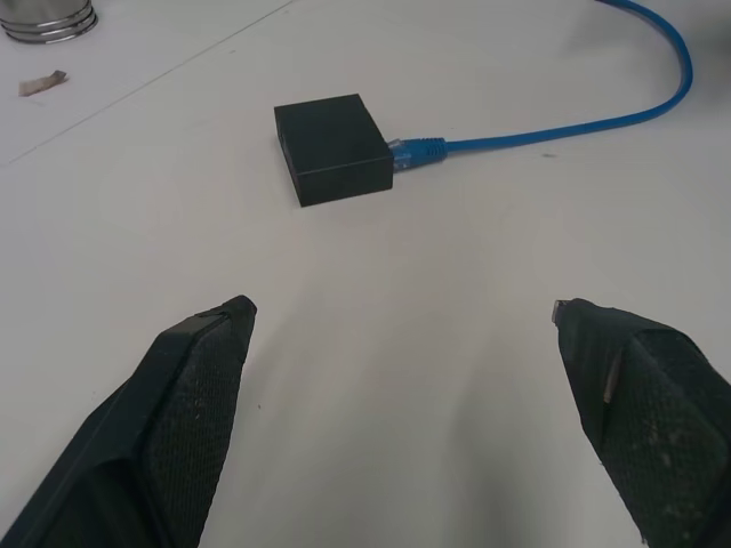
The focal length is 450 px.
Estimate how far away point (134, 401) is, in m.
0.063
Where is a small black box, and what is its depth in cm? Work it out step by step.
Position in the image: (338, 156)
Edges: (286, 157), (383, 138)
Size in pixels = √((383 - 286)² + (157 - 138)²) = 99 px
True size ≈ 4.4 cm
Distance = focal length × true size / size in pixels = 450 × 4.4 / 99 = 20.0 cm
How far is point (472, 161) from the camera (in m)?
0.219
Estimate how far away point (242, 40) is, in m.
0.305
